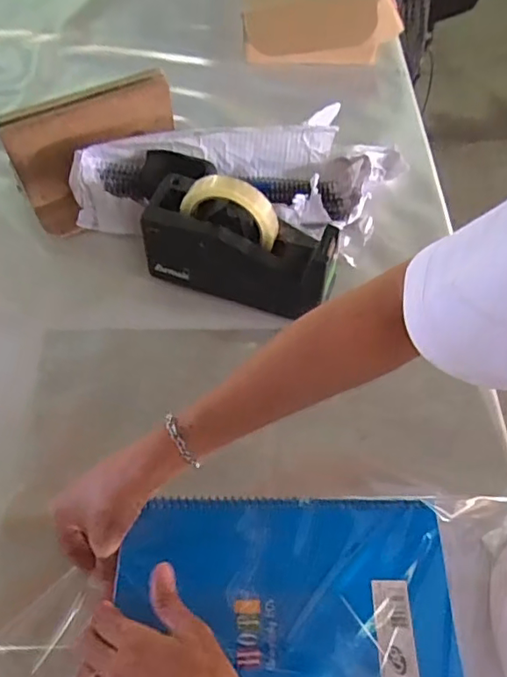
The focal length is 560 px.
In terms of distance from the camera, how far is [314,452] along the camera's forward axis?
21.21 inches

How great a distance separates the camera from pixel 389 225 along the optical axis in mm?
687

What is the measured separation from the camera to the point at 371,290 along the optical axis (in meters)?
0.384

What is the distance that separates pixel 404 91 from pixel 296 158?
23.9 centimetres

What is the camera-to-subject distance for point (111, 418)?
0.526 m

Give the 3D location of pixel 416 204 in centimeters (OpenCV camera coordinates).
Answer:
(20.4, -16.5, 70.7)

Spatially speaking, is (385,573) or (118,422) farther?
(118,422)

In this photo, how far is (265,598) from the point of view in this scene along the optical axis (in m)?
0.404

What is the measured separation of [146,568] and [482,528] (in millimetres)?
292

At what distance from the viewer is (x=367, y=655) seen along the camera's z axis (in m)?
0.383

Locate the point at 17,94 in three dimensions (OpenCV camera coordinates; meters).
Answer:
(-0.315, -0.323, 0.769)

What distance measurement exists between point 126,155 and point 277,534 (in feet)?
1.481

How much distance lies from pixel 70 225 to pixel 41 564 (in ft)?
1.241

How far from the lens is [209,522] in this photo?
43.4 cm

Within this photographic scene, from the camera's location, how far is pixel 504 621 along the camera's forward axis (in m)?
0.414

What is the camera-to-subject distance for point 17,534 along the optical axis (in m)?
0.476

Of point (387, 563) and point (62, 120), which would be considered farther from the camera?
point (62, 120)

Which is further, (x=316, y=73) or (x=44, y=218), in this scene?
(x=316, y=73)

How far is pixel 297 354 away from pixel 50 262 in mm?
369

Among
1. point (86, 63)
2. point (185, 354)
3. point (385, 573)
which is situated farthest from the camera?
point (86, 63)

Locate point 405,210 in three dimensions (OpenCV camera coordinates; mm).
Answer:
(189, -156, 702)

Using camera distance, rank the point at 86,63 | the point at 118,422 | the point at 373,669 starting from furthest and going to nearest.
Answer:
the point at 86,63 > the point at 118,422 > the point at 373,669

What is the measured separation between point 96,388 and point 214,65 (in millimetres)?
548
